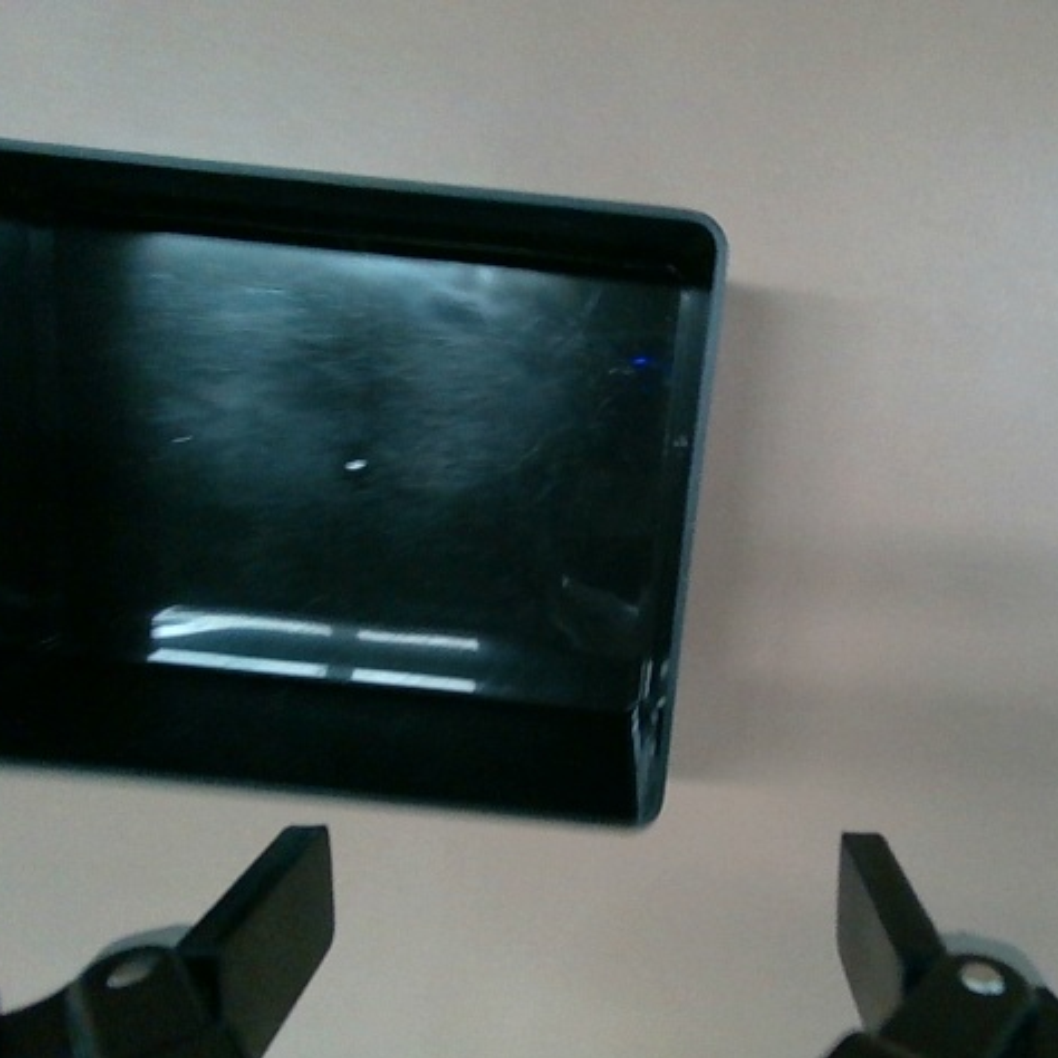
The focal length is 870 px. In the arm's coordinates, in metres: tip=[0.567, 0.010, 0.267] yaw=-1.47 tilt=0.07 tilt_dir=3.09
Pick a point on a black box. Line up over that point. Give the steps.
Black box: pixel (693, 447)
Spot straight below the gripper: (629, 560)
Error right in the image ≈ 0.028 m
Error up in the image ≈ 0.061 m
Image right, in the arm's axes = (cos(yaw), sin(yaw)) = (cos(-1.47), sin(-1.47)) = (0.101, -0.995)
Image up, in the arm's axes = (-sin(yaw), cos(yaw)) = (0.995, 0.101)
Move = error right × image right + error up × image up = 0.028 × (0.101, -0.995) + 0.061 × (0.995, 0.101) = (0.064, -0.022) m
Target = tip + move = (0.567, 0.010) + (0.064, -0.022) = (0.631, -0.012) m
Distance to move = √(0.064² + (-0.022)²) = 0.068 m
Lined up before moving (within 0.02 m)? 0.068 ≥ 0.02, so no
